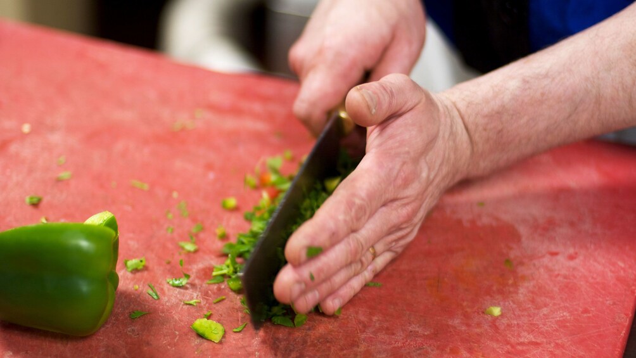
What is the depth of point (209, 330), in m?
0.956
